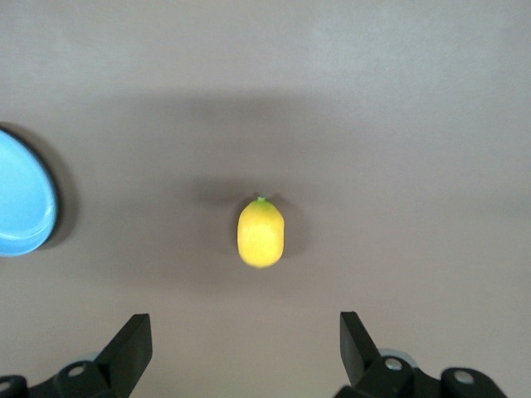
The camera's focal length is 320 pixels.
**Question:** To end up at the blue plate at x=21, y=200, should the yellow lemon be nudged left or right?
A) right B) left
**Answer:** B) left

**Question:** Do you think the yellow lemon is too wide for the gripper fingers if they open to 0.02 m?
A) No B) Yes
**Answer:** B) Yes

